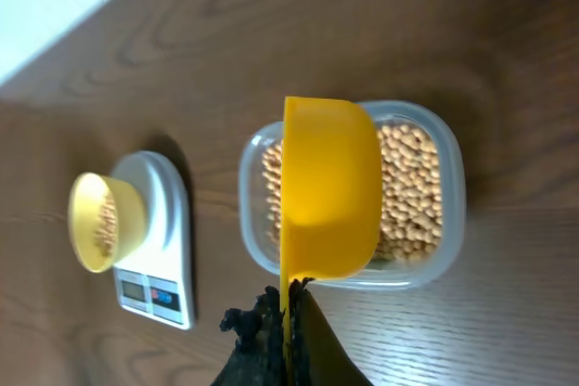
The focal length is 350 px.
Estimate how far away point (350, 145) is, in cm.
10.5
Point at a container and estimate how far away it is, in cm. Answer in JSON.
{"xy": [387, 275], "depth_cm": 21.5}
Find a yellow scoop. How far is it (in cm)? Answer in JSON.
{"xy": [332, 152], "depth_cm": 10.3}
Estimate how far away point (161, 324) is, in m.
0.480
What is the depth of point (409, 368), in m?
0.279
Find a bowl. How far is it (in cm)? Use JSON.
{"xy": [112, 195], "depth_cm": 39.1}
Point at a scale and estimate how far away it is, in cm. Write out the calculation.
Pixel: (153, 271)
Endpoints: (148, 152), (154, 318)
Size in pixels = √((154 - 148)² + (318 - 152)²) = 166 px
Physical size ≈ 21.9 cm
Depth = focal length × physical size / size in pixels = 350 × 21.9 / 166 = 46.2 cm
